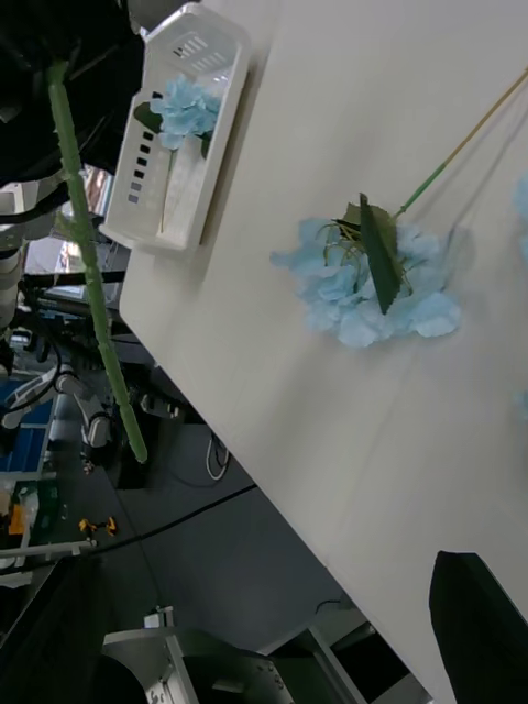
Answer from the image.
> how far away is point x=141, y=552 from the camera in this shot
267.3 centimetres
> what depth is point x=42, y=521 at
472.0 centimetres
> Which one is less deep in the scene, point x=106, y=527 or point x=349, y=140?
point x=349, y=140
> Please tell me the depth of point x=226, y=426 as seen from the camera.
61.6 centimetres
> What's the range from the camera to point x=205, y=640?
49.8 centimetres
